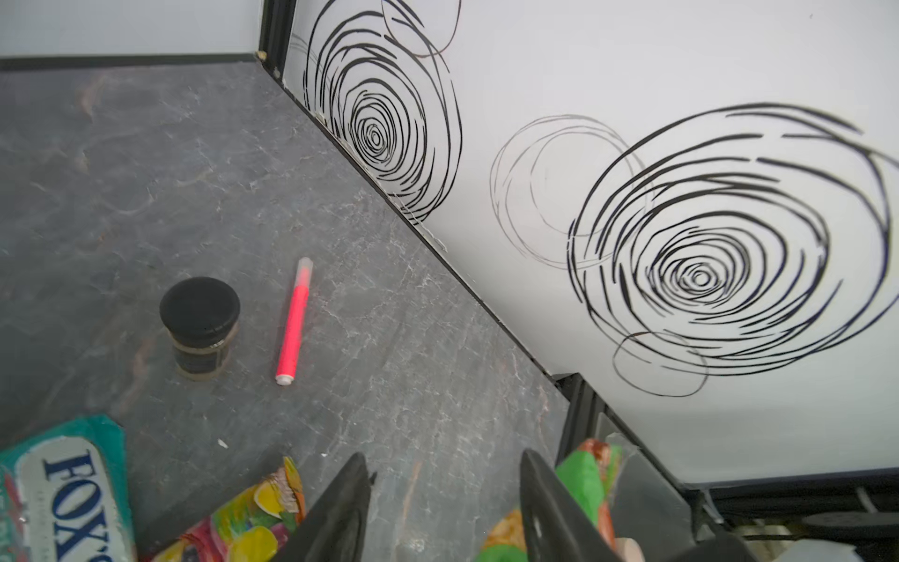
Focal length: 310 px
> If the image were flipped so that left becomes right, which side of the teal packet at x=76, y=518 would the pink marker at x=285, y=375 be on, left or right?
Left
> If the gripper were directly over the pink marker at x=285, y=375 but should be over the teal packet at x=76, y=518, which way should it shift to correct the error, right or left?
Left
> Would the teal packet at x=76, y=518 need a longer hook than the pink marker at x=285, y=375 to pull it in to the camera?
No
